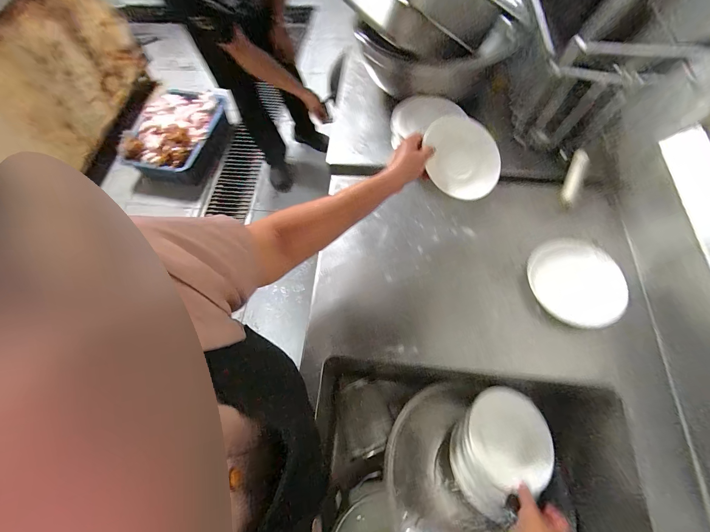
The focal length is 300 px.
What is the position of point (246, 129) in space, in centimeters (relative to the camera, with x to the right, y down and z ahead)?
(-65.7, -82.6, 182.9)

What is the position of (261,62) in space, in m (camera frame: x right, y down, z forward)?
(-0.362, -0.784, 1.166)

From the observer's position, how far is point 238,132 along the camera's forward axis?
1797 millimetres

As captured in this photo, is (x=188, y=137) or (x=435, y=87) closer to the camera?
(x=435, y=87)

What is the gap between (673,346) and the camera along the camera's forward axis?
471 mm

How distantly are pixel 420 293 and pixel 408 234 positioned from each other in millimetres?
113

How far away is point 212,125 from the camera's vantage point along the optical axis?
5.741ft

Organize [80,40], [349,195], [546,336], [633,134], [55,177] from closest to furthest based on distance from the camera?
[55,177], [349,195], [546,336], [633,134], [80,40]

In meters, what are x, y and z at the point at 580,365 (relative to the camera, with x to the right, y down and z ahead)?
(0.359, 0.158, 0.482)

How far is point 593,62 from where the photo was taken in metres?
0.50

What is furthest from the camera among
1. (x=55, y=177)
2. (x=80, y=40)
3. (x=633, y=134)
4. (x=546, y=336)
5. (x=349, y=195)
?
(x=80, y=40)

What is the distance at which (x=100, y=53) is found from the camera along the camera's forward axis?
1.76 m

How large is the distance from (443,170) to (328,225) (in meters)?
0.22

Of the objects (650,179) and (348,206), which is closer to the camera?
(348,206)

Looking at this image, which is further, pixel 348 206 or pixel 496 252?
pixel 496 252

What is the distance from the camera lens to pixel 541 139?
0.66 metres

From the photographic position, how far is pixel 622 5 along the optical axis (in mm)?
536

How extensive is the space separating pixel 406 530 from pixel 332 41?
2893mm

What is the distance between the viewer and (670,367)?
1.535ft

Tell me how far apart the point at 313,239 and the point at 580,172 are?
557mm

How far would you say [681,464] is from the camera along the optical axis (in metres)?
0.42

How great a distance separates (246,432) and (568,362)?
19.43 inches

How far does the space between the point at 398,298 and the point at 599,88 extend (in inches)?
20.22
